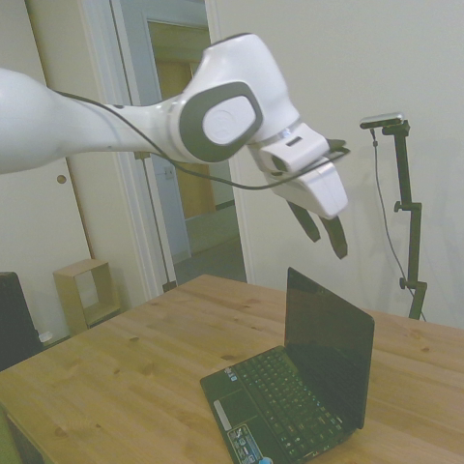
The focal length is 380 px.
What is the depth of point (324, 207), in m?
0.50
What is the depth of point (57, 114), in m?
0.40
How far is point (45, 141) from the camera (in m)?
0.39
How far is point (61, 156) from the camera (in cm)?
43.7
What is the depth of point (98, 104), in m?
0.50
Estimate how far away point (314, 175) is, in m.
0.49
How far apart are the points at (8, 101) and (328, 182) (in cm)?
35.5
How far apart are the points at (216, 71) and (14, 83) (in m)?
0.21
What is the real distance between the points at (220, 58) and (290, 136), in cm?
13.1
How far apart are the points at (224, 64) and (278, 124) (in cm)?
10.1
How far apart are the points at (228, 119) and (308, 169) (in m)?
0.12
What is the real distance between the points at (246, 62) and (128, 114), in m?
0.18
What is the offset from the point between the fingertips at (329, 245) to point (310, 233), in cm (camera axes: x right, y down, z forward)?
-2.7, -1.9, 2.8
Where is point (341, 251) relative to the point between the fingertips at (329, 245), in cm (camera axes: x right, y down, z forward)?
1.2, 0.9, -4.7
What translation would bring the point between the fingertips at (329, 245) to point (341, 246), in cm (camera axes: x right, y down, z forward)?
1.1, 0.1, -5.1
